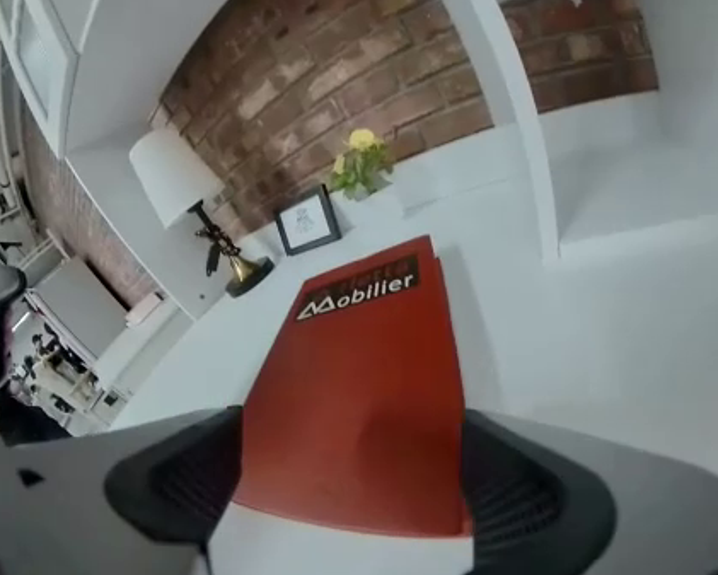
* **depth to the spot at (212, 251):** 21.0 inches.
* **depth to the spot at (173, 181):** 15.5 inches.
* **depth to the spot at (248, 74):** 16.8 inches.
